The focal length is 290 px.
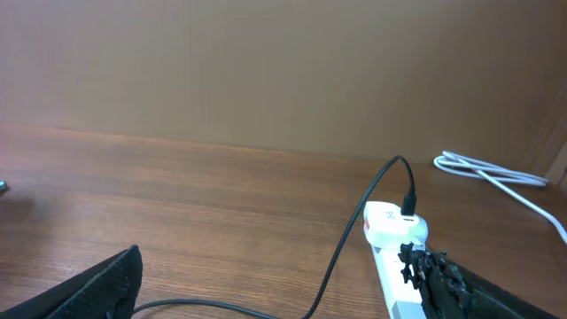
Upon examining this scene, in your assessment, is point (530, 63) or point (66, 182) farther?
point (530, 63)

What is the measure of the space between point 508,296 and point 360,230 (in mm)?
352

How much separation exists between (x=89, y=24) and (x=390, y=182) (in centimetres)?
65.5

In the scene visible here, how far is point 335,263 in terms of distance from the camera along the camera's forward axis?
0.346 meters

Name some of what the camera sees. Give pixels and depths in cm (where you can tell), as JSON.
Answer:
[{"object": "cable", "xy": [346, 232]}, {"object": "coil", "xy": [487, 168], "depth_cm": 58.5}, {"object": "socket", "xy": [384, 274], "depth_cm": 32.1}]

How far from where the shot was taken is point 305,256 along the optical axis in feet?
1.149

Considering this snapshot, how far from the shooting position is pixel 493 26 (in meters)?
0.510

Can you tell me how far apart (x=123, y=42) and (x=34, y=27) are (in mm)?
177

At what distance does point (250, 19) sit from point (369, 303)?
1.622 ft

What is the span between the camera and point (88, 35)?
562 millimetres

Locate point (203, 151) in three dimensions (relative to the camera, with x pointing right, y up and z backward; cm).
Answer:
(-16.2, 1.6, -60.0)

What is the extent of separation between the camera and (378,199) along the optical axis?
18.89 inches

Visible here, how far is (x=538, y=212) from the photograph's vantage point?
0.489 metres

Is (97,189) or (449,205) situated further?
(449,205)

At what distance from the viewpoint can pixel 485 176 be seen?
55.4cm

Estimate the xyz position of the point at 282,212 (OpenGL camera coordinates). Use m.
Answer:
(0.002, -0.080, -0.428)

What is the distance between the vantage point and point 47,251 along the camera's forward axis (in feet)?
1.068

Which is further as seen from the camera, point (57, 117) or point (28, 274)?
point (57, 117)
